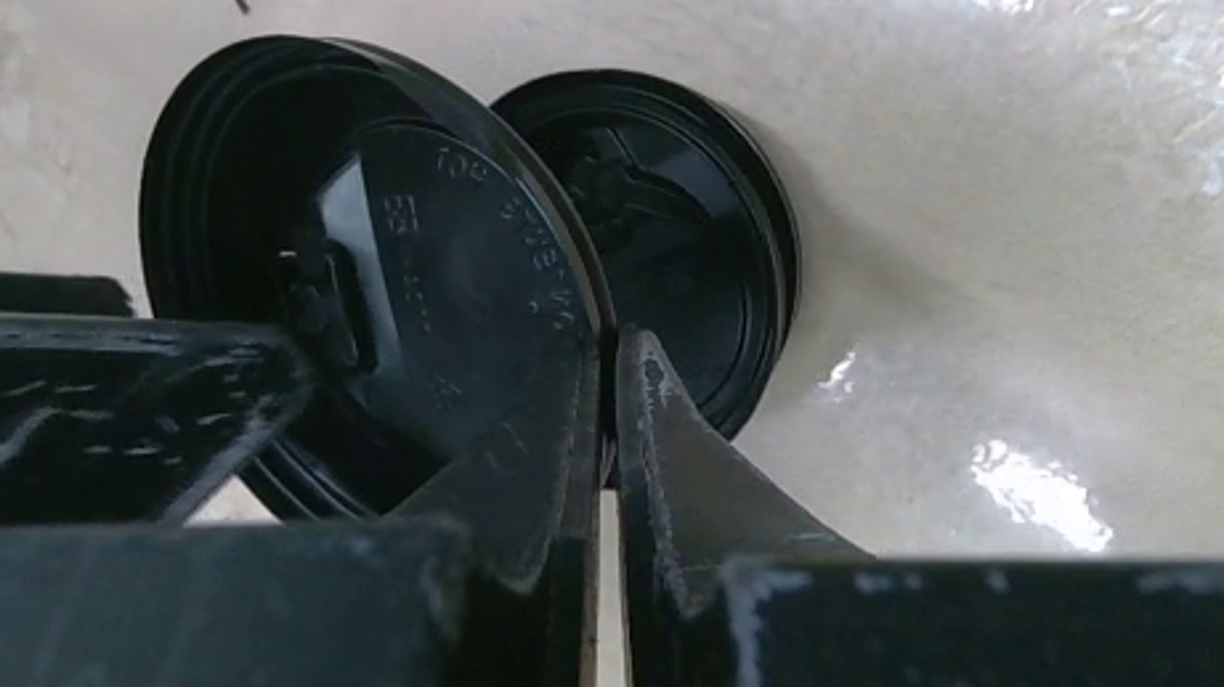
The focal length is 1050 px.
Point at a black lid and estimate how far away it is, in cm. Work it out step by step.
Location: (681, 197)
Opposite edges: (594, 72), (772, 371)
Span in the image = sqrt((772 - 594)^2 + (371 - 72)^2) = 348 px
True span: about 7.8 cm
Depth = focal length * true span / span in the image = 1050 * 7.8 / 348 = 23.5 cm
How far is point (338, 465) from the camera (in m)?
0.181
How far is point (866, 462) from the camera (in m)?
0.250
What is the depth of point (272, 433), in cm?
15.1
